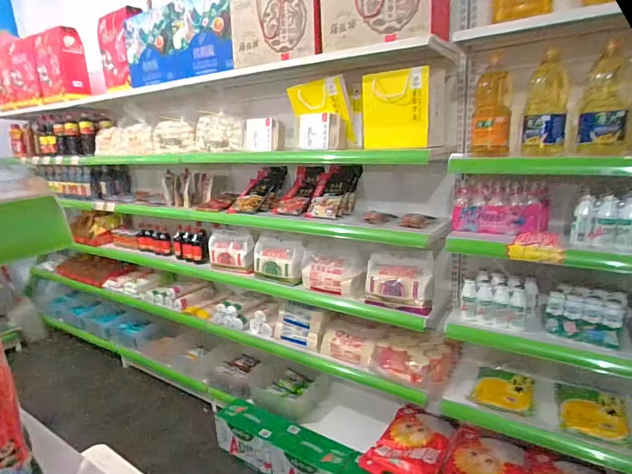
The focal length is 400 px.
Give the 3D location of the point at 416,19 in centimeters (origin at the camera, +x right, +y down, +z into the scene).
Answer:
(31.2, -67.6, 125.3)

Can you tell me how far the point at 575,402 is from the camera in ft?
4.488

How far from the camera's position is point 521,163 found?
120.7 cm

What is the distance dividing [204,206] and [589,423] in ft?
6.343

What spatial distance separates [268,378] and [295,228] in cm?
94.7

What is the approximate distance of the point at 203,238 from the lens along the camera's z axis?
2.382 m

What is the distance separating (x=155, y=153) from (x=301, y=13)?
120.0cm

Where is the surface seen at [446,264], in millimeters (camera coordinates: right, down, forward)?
(545, 117, 1692)

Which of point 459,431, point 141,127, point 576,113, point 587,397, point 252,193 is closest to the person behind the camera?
point 576,113

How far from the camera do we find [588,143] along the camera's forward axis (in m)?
1.094

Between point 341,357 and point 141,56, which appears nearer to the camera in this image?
point 341,357

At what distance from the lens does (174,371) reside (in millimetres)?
2627

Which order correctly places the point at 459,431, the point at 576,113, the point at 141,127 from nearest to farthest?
the point at 576,113
the point at 459,431
the point at 141,127

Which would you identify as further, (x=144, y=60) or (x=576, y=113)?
(x=144, y=60)

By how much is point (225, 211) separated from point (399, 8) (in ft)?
4.060

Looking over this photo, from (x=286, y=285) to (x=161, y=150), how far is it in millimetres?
1067

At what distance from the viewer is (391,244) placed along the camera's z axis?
5.101 ft

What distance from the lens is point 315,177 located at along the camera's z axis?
1956 millimetres

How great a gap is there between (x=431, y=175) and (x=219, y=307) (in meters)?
1.314

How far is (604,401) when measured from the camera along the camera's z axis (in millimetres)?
1243

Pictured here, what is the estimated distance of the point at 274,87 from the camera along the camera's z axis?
1.898 metres

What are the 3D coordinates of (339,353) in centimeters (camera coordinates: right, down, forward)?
(10.1, 51.0, 177.1)

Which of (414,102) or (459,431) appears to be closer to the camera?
(414,102)
